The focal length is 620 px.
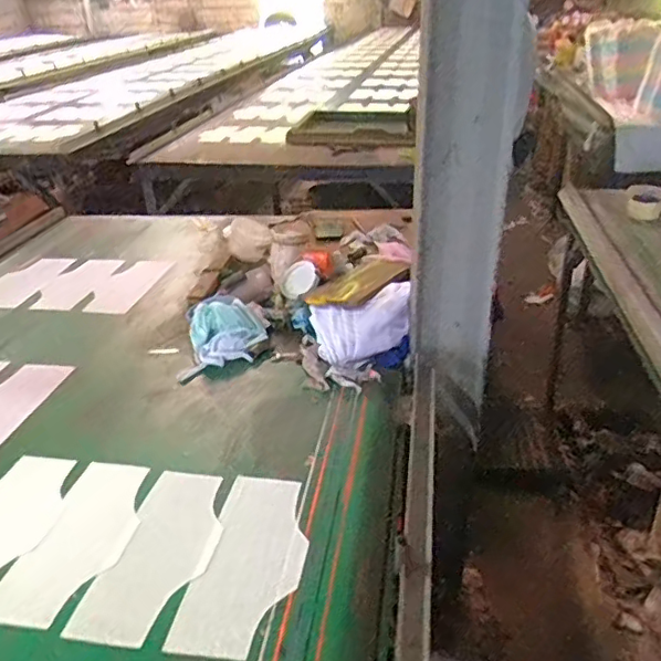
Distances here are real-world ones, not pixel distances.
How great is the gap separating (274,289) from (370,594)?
849mm

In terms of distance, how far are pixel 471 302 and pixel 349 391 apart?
0.304m

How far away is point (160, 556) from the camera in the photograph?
0.815m

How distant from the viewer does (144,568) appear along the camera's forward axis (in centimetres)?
79.9

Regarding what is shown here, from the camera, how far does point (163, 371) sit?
1.250 metres

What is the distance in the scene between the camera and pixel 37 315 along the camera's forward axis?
1.552 m

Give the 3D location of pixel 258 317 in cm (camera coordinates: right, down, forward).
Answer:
(-15.9, -2.8, 135.2)

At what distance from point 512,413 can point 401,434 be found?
164.6cm

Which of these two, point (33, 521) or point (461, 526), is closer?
point (33, 521)

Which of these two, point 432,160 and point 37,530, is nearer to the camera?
point 37,530

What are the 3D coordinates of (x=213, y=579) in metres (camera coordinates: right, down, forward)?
(-0.149, 0.318, 0.788)

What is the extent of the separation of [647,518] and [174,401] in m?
1.616

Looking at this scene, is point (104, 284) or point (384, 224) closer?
point (104, 284)

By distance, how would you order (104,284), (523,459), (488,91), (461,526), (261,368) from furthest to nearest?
(523,459) → (461,526) → (104,284) → (261,368) → (488,91)

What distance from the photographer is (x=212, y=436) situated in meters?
1.052

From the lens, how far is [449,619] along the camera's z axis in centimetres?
167.7

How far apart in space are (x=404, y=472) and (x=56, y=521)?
0.515m

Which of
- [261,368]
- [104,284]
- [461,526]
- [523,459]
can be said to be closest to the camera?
[261,368]

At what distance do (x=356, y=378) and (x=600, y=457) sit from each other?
151.1 cm

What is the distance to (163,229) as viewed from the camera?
2.109 meters

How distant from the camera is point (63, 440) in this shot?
1.080 meters

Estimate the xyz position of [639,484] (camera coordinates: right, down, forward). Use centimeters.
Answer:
(105.5, 52.6, 210.6)

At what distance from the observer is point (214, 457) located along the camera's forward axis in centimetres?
101.0
